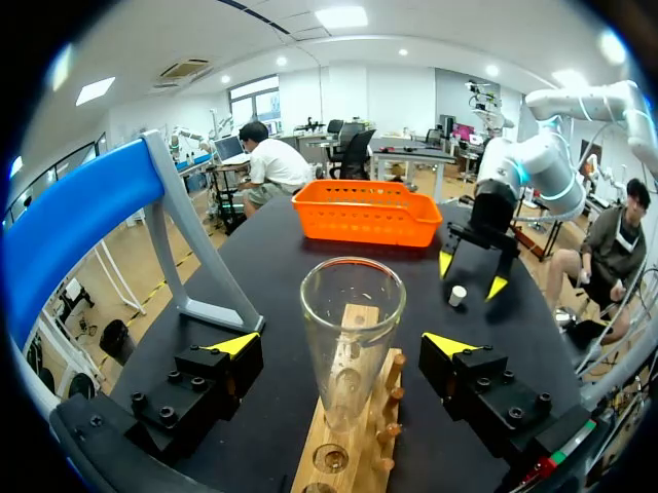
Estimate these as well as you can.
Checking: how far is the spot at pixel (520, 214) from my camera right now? 2.46 m
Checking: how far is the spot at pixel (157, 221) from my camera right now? 0.19 m
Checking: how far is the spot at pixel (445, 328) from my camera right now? 0.26 m
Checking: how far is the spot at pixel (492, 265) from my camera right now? 0.36 m
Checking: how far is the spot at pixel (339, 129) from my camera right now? 2.15 m
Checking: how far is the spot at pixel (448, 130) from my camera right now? 3.83 m
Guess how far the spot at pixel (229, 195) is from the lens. 1.81 m
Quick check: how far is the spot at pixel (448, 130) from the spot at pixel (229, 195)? 4.58 m
